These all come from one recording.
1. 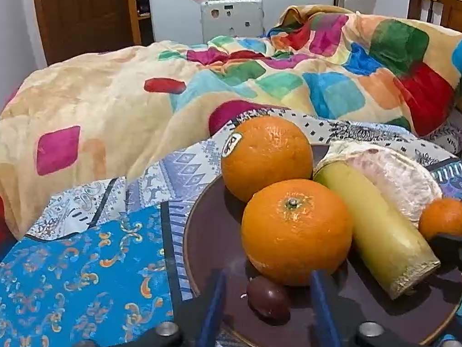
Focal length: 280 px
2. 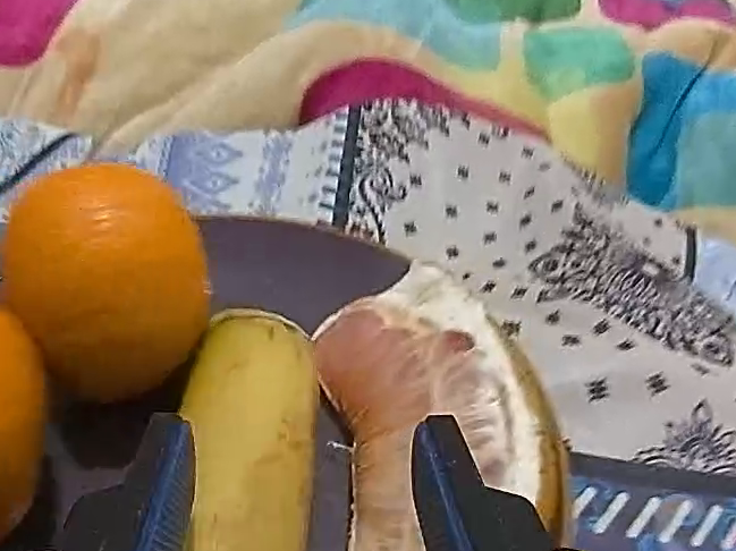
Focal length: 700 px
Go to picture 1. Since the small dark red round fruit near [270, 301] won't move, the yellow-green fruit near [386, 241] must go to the left in the image to meet it.
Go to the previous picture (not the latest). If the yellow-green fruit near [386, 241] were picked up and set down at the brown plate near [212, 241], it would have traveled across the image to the left.
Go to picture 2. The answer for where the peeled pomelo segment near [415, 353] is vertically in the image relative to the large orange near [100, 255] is down.
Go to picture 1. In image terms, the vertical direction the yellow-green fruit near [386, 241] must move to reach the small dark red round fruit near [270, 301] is down.
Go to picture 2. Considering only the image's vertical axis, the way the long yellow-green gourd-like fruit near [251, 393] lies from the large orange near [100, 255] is down.
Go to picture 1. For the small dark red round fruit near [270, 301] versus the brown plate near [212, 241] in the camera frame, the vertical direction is down.
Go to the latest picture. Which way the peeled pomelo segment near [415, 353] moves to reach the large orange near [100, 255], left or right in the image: left.
